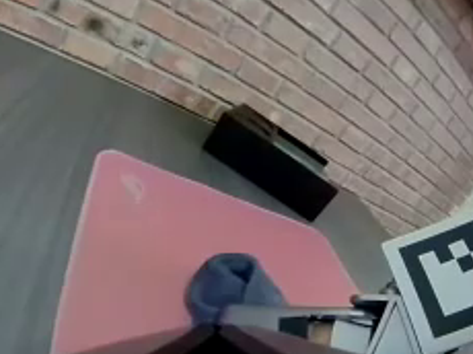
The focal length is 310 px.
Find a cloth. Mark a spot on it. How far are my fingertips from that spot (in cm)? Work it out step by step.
Where the fingertips would meet: pixel (233, 321), depth ~ 11.0 cm
Cloth: pixel (225, 280), depth ~ 23.5 cm
Forward = object depth - fingertip depth = 23.5 - 11.0 = 12.5 cm
Right of the fingertips ~ 0.2 cm
Down from the fingertips ~ 2.7 cm
Straight-line distance = sqrt(forward**2 + right**2 + down**2) = sqrt(12.5**2 + 0.2**2 + 2.7**2) = 12.8 cm
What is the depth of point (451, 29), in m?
0.71
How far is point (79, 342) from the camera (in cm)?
17.8
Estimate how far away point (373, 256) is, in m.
0.60
